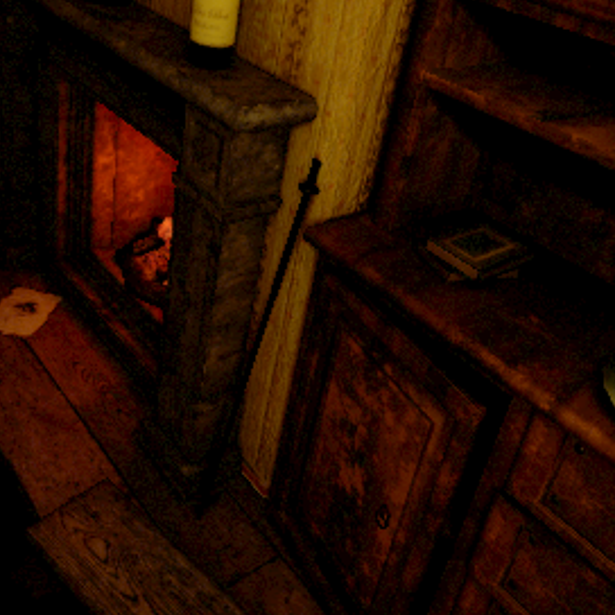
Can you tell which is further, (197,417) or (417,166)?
(197,417)

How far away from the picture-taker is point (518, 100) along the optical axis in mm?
1428

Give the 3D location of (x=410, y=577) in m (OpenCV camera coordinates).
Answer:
(0.21, 0.56, 1.62)

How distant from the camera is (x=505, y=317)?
1.50 m

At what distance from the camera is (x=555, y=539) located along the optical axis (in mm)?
1413

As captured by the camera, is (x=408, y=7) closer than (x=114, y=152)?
Yes

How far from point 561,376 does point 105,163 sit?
196 centimetres

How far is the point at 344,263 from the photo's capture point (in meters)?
1.61

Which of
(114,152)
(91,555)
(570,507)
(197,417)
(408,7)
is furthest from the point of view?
(114,152)

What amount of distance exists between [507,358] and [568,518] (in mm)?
311

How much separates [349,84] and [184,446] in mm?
1193

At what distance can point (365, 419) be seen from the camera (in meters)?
1.69

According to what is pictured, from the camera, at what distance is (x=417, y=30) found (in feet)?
4.90

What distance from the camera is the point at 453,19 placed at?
1.48m

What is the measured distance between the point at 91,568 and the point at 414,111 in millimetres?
1389

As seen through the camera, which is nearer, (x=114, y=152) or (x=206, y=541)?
(x=206, y=541)

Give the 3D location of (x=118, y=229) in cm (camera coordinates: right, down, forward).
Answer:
(-78, -34, 296)

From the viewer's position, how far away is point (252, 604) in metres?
1.98

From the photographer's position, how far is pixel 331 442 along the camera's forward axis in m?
1.84

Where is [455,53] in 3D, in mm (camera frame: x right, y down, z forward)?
(327, -568, 1548)

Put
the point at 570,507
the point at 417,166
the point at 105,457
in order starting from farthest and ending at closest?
1. the point at 105,457
2. the point at 417,166
3. the point at 570,507

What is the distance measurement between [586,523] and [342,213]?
827mm

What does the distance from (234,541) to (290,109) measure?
1.23 m
